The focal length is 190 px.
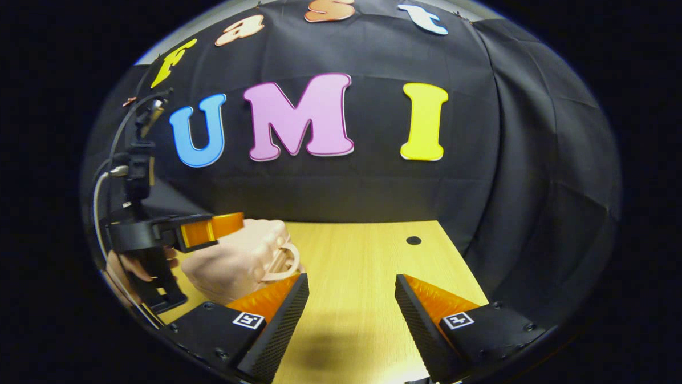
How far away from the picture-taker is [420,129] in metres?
0.533

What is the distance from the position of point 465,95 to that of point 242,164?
880mm

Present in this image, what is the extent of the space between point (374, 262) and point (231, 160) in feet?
2.149

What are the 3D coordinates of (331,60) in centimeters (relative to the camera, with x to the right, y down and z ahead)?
(-3.9, -49.0, 45.1)

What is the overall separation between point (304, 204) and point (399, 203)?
0.368 meters

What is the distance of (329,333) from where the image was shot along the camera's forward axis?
279mm

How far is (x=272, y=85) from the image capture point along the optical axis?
18.84 inches

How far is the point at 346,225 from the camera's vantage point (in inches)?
29.09

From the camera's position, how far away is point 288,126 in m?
0.542

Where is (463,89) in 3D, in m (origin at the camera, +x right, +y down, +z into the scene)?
(0.440, -0.433, 0.457)

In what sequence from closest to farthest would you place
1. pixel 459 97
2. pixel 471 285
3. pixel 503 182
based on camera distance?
pixel 471 285 → pixel 459 97 → pixel 503 182

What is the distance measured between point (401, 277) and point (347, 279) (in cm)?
37.9

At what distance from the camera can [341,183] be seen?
0.645m

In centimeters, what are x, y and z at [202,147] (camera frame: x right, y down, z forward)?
(-56.4, -20.9, 56.4)

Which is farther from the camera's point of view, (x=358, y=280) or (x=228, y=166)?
(x=228, y=166)

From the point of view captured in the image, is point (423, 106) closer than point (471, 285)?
No

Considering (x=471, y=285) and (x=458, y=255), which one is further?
(x=458, y=255)

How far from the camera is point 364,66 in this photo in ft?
1.500

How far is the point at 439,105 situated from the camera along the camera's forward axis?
0.490m

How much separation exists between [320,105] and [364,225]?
53.4 cm

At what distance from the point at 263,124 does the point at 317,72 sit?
26.2 cm

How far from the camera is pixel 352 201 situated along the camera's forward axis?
2.230ft

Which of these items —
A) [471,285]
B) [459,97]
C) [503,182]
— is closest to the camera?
[471,285]
